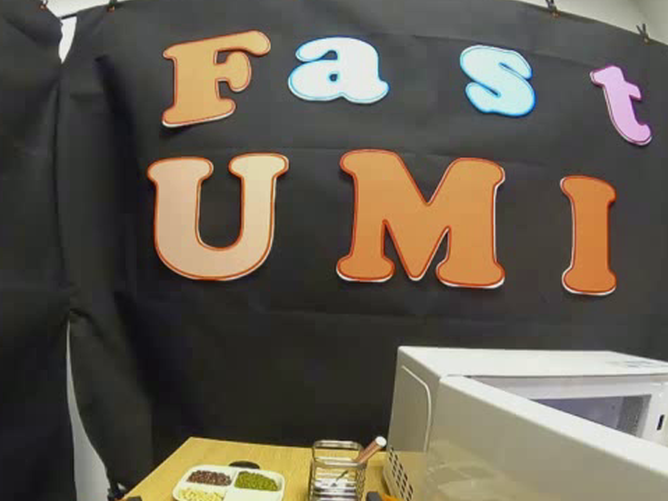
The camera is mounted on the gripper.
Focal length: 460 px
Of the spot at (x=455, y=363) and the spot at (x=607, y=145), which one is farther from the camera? My answer is the spot at (x=607, y=145).
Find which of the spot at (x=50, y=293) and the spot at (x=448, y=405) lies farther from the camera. That would be the spot at (x=50, y=293).
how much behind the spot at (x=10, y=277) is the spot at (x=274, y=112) 0.286 m farther.
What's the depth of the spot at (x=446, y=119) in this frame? About 1.000 m from the camera.
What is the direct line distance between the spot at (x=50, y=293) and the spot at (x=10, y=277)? My estimate is 0.139 m.
